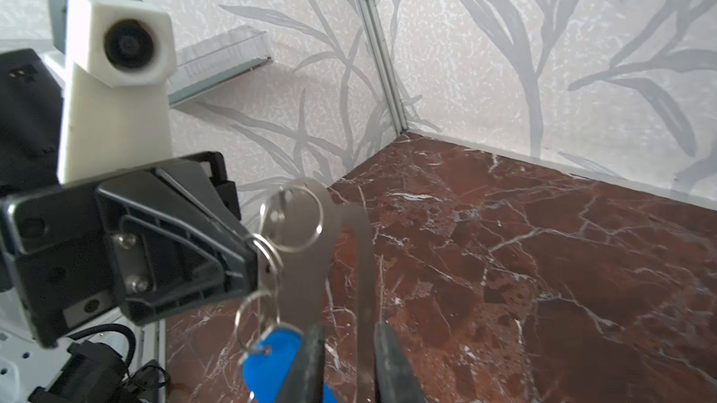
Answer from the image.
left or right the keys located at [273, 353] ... Left
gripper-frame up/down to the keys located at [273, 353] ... Down: 0.5 in
